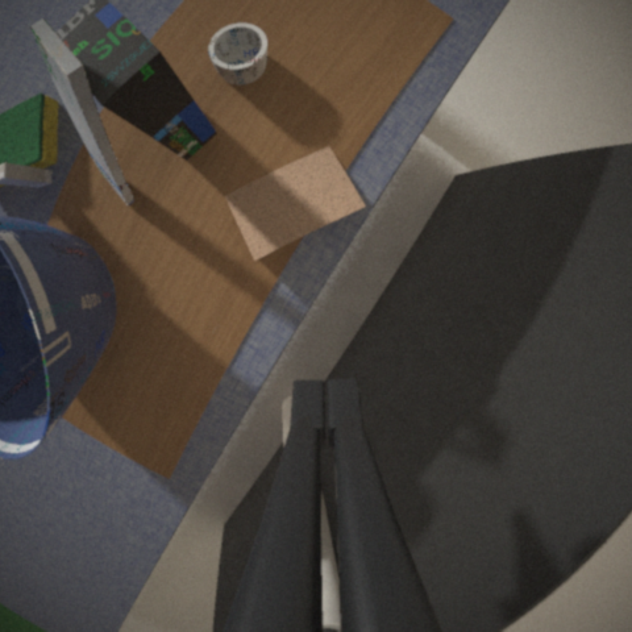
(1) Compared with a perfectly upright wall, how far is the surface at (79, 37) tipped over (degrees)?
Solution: approx. 90°
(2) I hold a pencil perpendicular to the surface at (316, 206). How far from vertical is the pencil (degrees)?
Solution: approx. 21°
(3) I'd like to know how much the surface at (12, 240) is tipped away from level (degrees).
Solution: approx. 87°
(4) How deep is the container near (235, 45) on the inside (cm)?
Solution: approx. 2.5 centimetres
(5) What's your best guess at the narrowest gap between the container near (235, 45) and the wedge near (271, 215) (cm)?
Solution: approx. 7.5 centimetres
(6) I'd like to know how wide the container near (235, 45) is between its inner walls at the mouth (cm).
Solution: approx. 3.4 centimetres
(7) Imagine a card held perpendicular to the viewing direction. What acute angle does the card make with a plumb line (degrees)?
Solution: approx. 74°
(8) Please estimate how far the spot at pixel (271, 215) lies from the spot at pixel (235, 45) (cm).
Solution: approx. 14.4 centimetres
